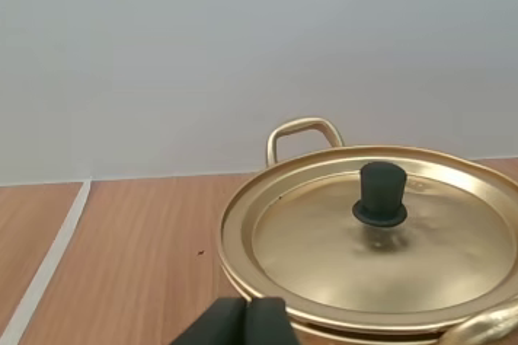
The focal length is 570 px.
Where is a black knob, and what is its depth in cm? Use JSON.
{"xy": [381, 210], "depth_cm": 28.6}
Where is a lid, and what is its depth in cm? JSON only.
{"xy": [376, 239], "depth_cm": 27.6}
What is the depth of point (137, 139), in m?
0.48
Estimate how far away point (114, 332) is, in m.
0.33
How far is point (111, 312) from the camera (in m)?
0.35
